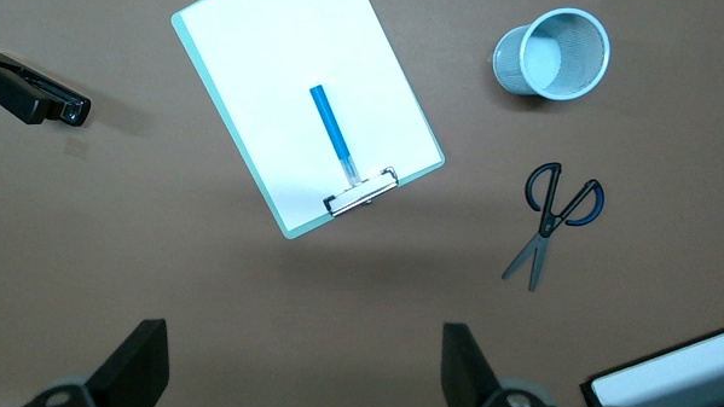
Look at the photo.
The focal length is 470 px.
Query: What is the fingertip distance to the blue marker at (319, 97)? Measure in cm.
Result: 41.7 centimeters
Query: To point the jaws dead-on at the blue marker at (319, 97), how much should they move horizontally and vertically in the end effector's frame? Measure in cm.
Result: left 1.0 centimeters / up 9.4 centimeters
